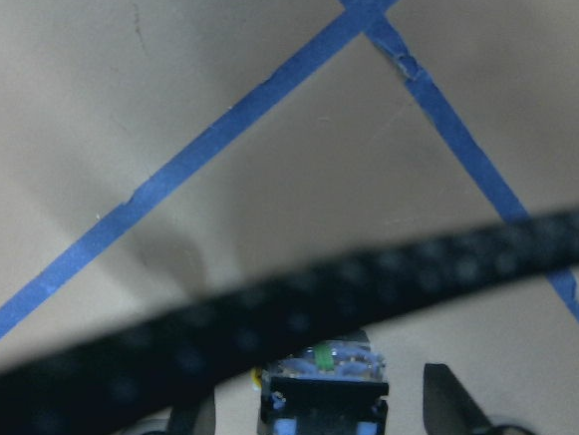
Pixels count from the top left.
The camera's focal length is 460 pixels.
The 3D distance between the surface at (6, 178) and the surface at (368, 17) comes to 154 mm.
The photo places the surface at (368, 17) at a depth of 175 mm.
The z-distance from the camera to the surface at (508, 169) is 190 mm.
